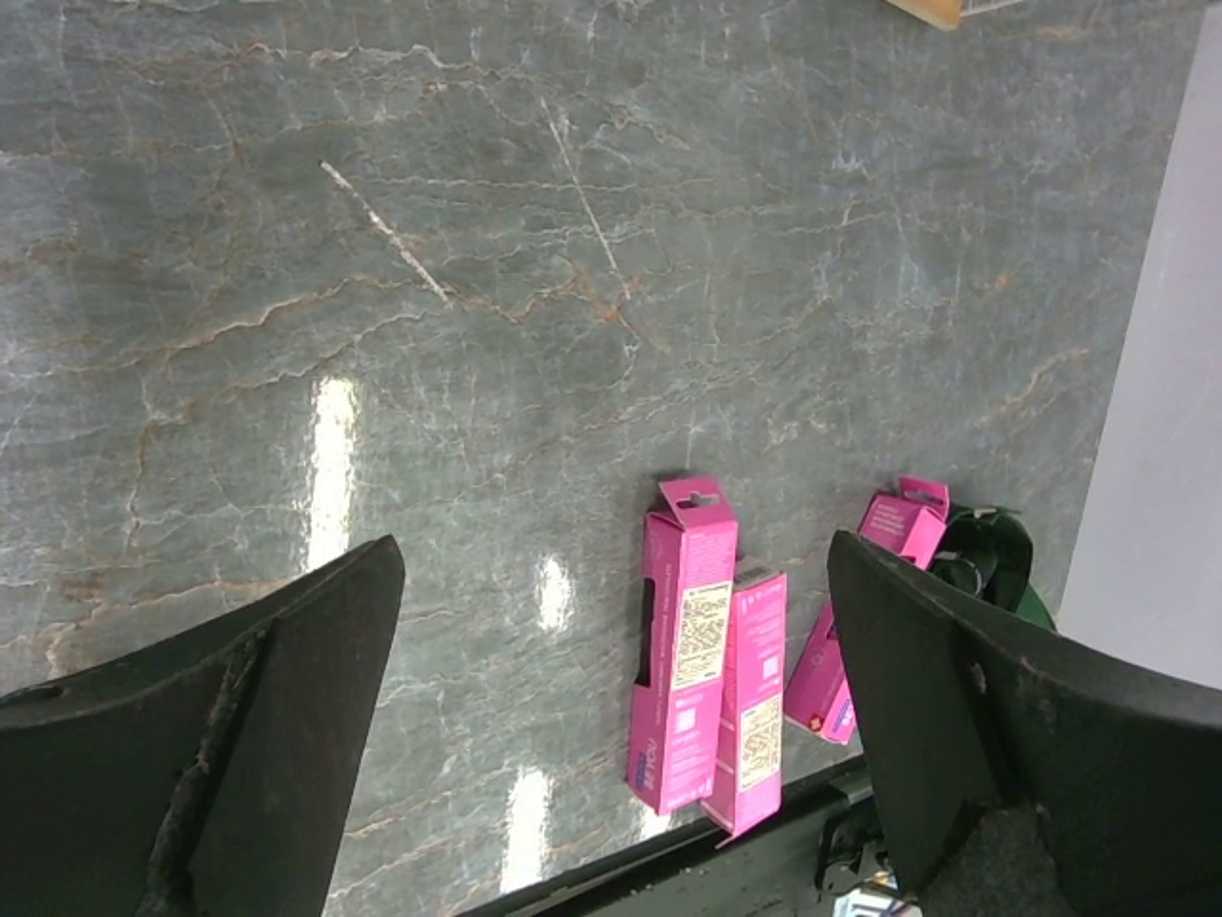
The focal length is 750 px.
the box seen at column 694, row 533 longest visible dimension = 17.7 cm
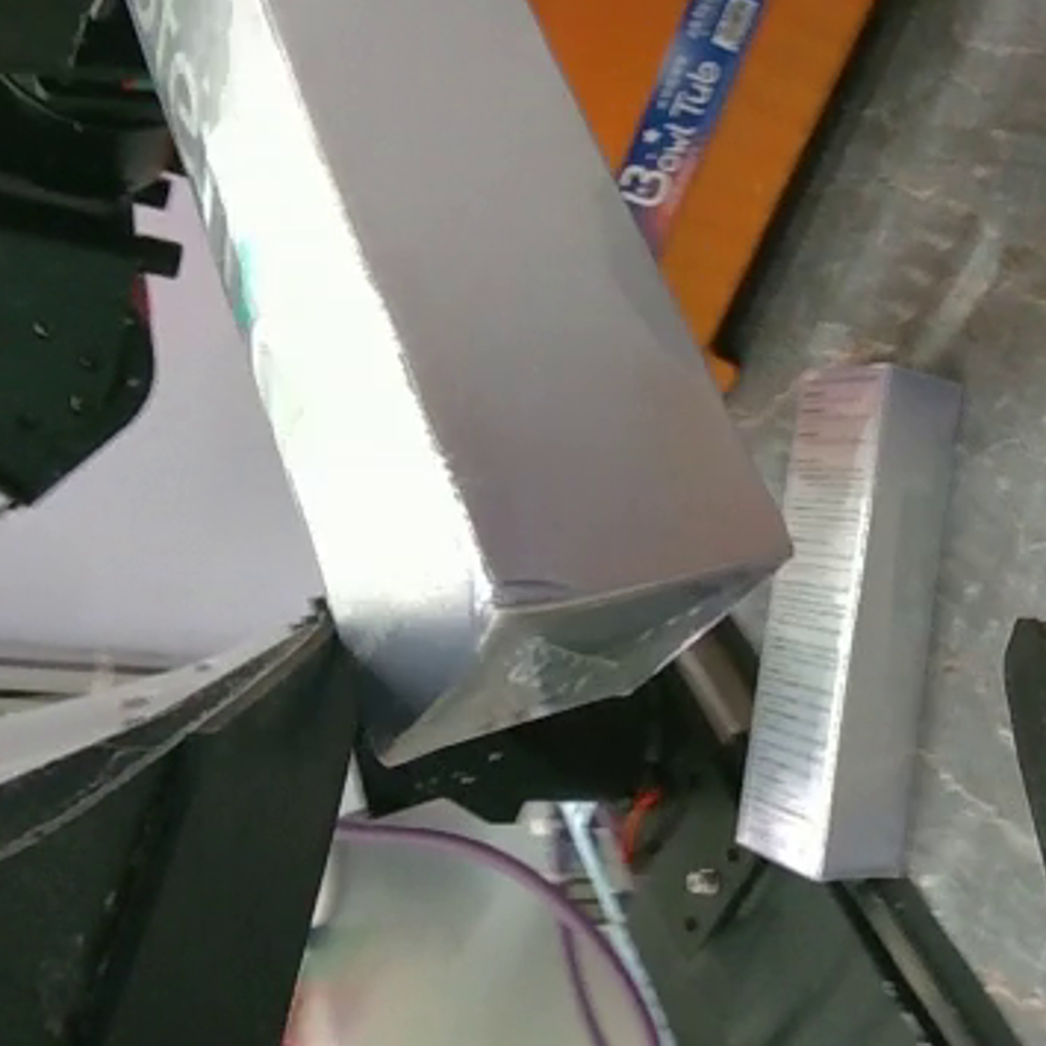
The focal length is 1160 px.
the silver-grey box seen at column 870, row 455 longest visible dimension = 16.7 cm
